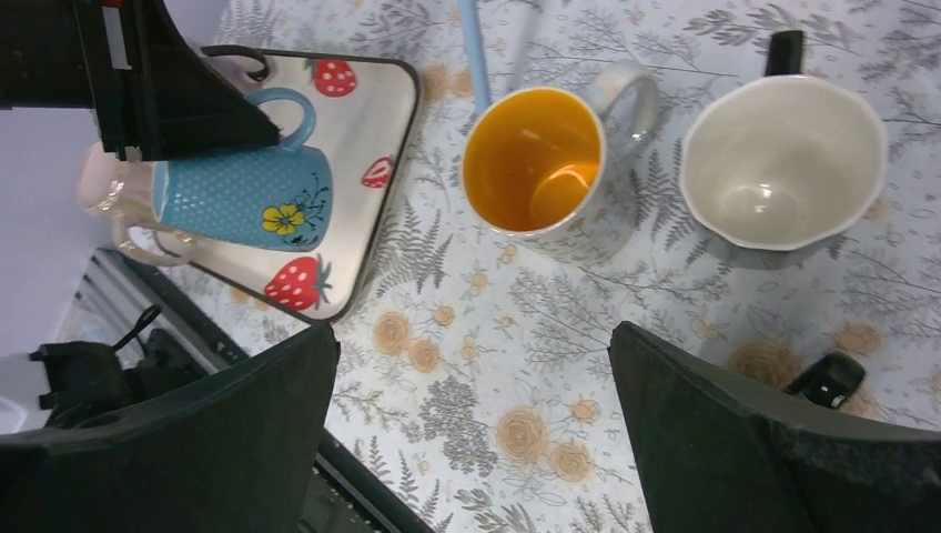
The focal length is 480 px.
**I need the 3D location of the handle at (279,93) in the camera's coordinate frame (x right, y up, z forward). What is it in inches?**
[-5.4, 4.9, 13.2]

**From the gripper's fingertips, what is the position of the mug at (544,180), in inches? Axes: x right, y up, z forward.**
[2.1, 3.5, 8.8]

